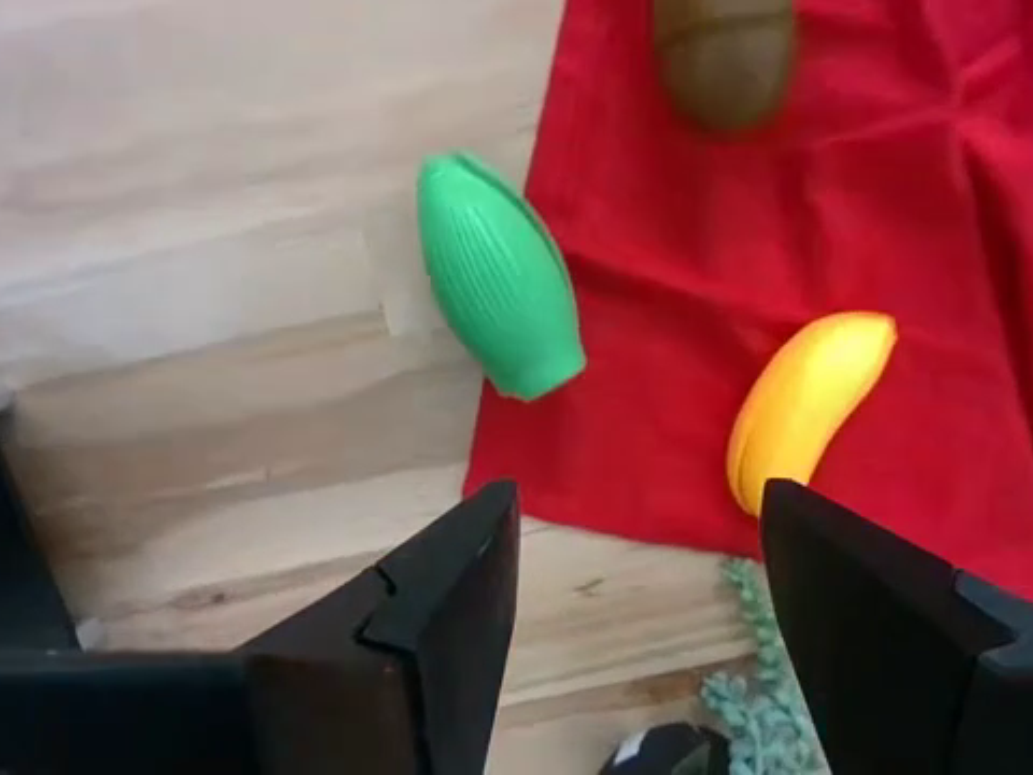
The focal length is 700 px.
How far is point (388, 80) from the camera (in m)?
0.260
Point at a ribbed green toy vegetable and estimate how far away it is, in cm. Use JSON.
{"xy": [496, 268], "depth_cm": 23.5}
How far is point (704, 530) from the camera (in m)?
0.305
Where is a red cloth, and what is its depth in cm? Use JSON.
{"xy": [984, 203], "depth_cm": 27.2}
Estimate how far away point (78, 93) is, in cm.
25.3
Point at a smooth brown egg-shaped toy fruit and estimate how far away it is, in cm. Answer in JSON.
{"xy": [722, 39], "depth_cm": 22.3}
